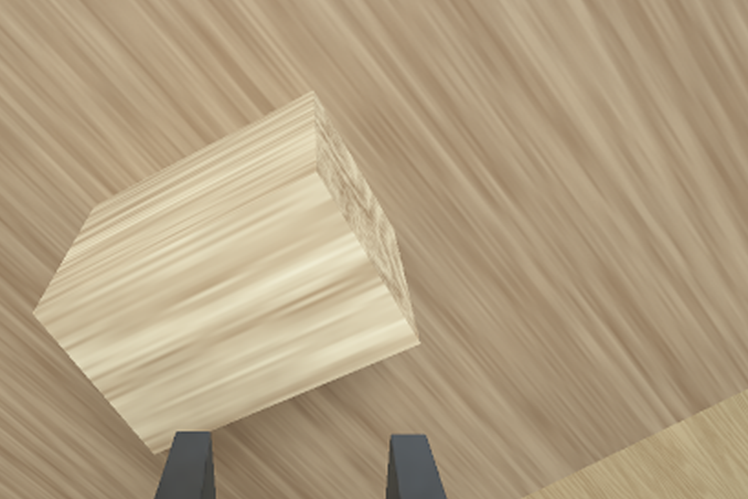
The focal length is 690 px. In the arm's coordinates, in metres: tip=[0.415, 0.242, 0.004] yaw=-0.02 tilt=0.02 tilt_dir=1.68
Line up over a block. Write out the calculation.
Block: at (233, 280)
Where the gripper would land: (301, 303)
Gap right in the image ≈ -0.015 m
Gap up in the image ≈ 0.006 m
Image right, in the arm's axes = (cos(yaw), sin(yaw)) = (cos(-0.02), sin(-0.02)) = (1.000, -0.020)
Image up, in the arm's axes = (-sin(yaw), cos(yaw)) = (0.020, 1.000)
Move = gap right × image right + gap up × image up = -0.015 × (1.000, -0.020) + 0.006 × (0.020, 1.000) = (-0.015, 0.006) m
Target = tip + move = (0.415, 0.242) + (-0.015, 0.006) = (0.400, 0.248) m
Distance to move = √((-0.015)² + 0.006²) = 0.016 m
Lined up before moving (within 0.02 m)? 0.016 < 0.02, so yes
